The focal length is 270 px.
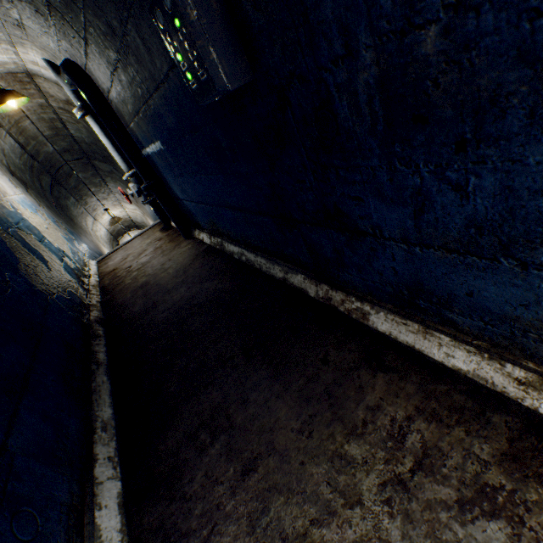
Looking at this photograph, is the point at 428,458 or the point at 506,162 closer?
the point at 506,162

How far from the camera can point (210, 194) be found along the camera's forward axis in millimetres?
2535

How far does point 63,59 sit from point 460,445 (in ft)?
16.8

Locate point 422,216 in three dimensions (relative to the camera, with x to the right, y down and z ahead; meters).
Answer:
(0.52, -0.19, 0.93)

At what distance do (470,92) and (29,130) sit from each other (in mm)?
6999

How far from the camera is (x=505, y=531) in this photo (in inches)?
32.1

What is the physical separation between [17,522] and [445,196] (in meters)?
1.84

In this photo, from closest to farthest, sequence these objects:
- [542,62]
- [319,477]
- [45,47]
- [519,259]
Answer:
[542,62], [519,259], [319,477], [45,47]

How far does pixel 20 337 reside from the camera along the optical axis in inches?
69.1

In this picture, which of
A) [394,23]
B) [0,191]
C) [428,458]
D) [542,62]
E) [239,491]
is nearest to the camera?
[542,62]

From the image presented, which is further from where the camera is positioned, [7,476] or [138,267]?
[138,267]

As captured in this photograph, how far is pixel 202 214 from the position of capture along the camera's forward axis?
10.6 ft

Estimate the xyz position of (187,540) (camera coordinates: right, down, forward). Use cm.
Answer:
(-35, 113, 114)

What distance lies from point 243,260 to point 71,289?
2.20 m

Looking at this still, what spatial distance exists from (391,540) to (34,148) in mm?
7502

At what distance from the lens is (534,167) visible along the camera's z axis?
2.04ft

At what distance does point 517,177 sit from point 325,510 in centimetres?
125

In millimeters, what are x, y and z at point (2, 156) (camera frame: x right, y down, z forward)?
(-4666, -1991, 4703)

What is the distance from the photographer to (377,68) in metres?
0.74

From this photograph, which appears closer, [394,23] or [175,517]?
[394,23]

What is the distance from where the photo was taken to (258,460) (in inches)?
49.9

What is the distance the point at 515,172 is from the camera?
25.8 inches

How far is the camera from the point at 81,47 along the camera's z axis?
8.66ft
